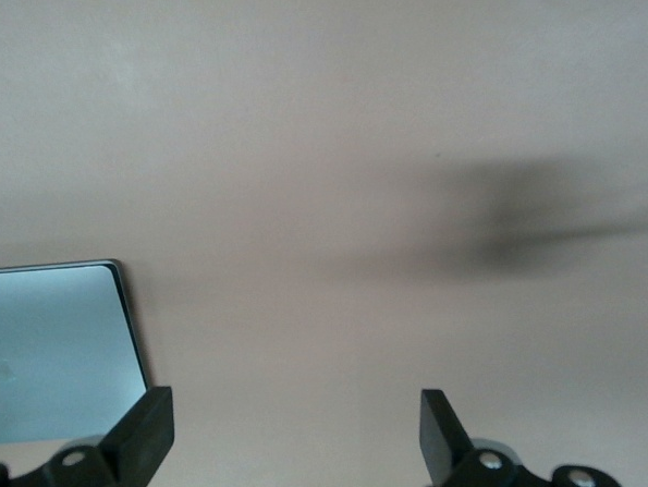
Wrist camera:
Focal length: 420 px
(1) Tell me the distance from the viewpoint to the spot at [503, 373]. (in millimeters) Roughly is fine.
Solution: 480
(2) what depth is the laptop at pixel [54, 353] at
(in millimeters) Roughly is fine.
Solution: 454
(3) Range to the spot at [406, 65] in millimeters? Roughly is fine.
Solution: 382
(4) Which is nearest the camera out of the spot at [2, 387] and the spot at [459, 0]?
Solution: spot at [459, 0]
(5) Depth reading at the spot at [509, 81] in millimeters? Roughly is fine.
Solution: 386
